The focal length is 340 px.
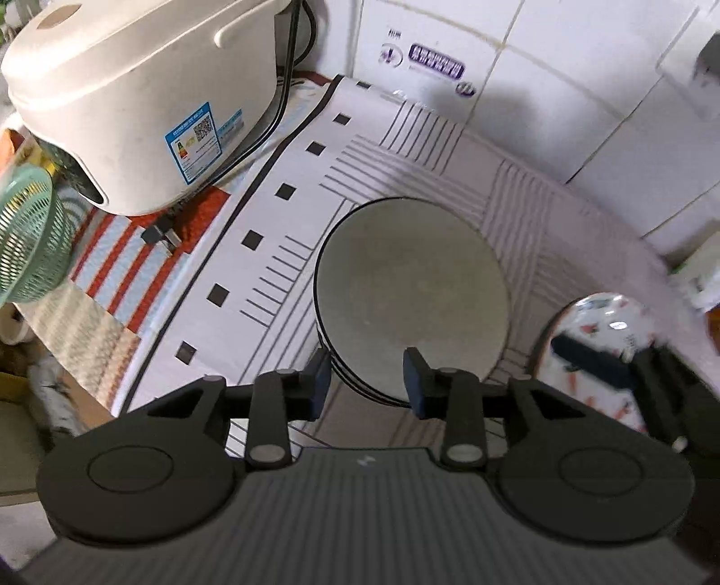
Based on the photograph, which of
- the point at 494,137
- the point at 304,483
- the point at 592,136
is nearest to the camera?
the point at 304,483

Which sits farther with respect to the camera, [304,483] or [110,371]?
[110,371]

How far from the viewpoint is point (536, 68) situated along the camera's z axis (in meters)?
0.247

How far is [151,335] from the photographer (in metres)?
0.239

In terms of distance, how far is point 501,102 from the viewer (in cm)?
30.3

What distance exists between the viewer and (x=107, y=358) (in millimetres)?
224

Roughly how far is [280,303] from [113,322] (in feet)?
0.523

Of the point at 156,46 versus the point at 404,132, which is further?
the point at 404,132

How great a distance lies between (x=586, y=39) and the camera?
0.624 ft

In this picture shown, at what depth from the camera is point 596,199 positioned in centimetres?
33.8

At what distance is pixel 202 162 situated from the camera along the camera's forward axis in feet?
0.851

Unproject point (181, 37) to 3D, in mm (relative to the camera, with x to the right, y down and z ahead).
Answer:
(-122, -164, 150)

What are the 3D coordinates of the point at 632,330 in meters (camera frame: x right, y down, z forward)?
(0.281, 0.047, 0.269)

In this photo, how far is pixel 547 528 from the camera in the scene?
38 millimetres

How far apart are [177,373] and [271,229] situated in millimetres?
147

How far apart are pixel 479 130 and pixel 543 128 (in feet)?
0.256

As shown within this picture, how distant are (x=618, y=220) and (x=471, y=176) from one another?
0.727 ft

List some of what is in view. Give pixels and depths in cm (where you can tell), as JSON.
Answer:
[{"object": "white rice cooker", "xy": [135, 99], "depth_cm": 16.2}, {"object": "green mesh basket", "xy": [27, 239]}]
